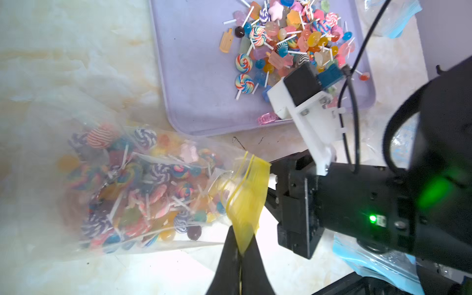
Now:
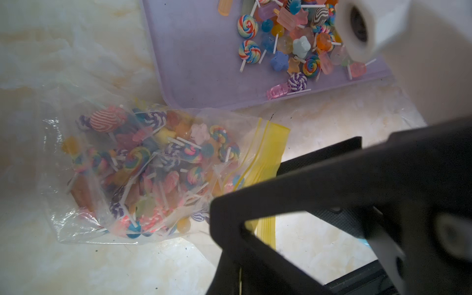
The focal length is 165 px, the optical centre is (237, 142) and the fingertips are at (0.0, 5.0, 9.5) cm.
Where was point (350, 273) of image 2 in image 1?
[327, 286]
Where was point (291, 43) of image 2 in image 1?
[279, 79]
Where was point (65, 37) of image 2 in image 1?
[81, 59]
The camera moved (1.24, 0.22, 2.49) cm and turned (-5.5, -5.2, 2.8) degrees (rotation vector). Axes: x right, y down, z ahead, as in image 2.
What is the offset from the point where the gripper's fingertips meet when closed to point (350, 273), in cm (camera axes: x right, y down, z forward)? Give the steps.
In image 1: (327, 286)
Lens distortion: small
With the camera's turn undone = (327, 286) rotated by (5.5, 5.2, -2.8) degrees = (346, 262)
Shift in y = 262 − 273 = -11 px
Pixels from centre = 262 − 142 = 120 px
Depth = (focal length × move down − pixels from centre × move ahead) ÷ shift = (165 × 0.22 − 120 × 2.49) ÷ (-11) = (36.3 − 298.8) ÷ (-11) = -262.5 ÷ (-11) = 23.9 cm
Right of the camera ≈ 16.4 cm
Down from the camera ≈ 17.8 cm
From the fingertips = (right, down, depth) − fingertips = (16.4, 17.8, 23.9) − (0.0, 5.0, 9.5) = (16.4, 12.8, 14.4) cm
Between the fingers? no
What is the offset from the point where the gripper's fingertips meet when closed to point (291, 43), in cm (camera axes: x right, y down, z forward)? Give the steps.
In image 1: (279, 79)
Lens distortion: small, but non-square pixels can throw off triangulation
Depth ≈ 21.4 cm
Right of the camera ≈ 7.0 cm
Down from the camera ≈ -12.0 cm
From the fingertips = (right, down, depth) − fingertips = (7.0, -12.0, 21.4) − (0.0, 5.0, 9.5) = (7.0, -17.0, 11.9) cm
Between the fingers? no
